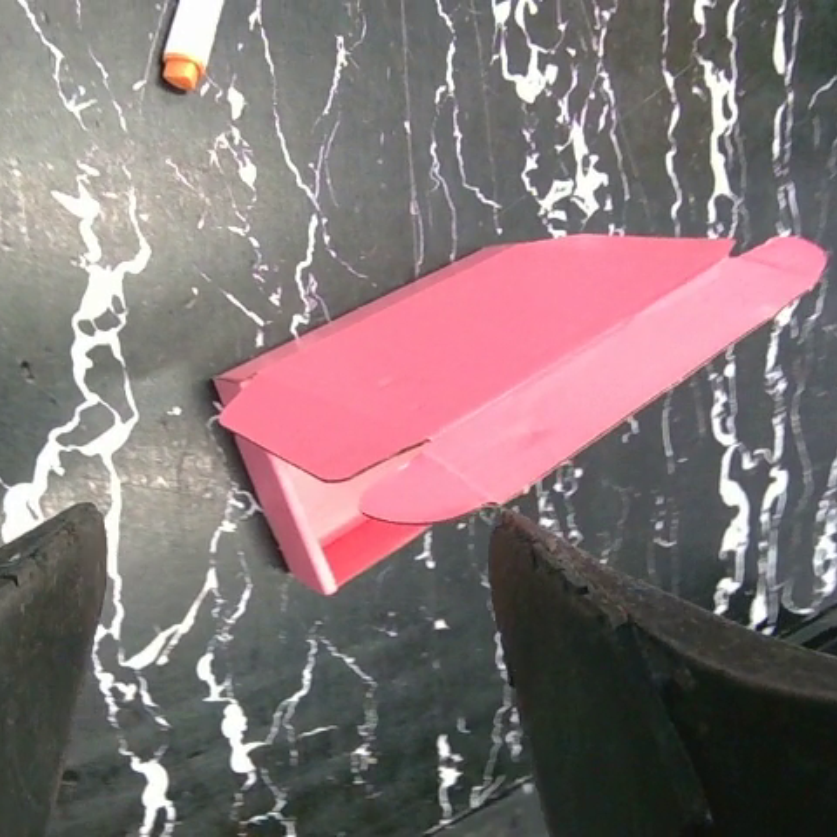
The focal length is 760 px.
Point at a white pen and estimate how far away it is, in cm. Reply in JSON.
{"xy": [183, 51], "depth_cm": 22.3}
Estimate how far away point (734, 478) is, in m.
0.418
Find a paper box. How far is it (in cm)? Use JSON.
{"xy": [405, 417], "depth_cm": 18.1}
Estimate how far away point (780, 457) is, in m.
0.439
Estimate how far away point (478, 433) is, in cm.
16.9
